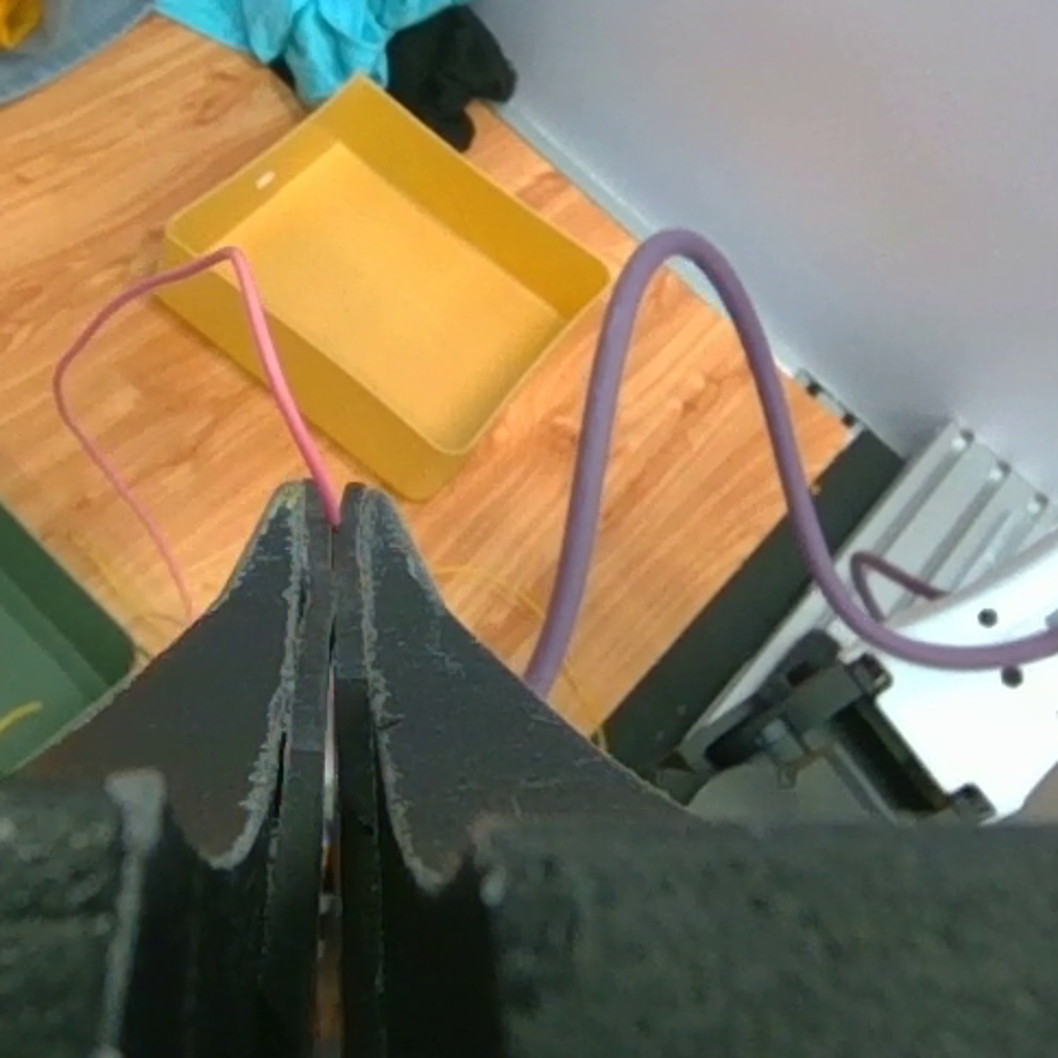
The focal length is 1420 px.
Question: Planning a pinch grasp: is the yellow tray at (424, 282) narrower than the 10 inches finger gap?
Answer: Yes.

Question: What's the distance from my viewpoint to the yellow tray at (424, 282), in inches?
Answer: 34.0 inches.

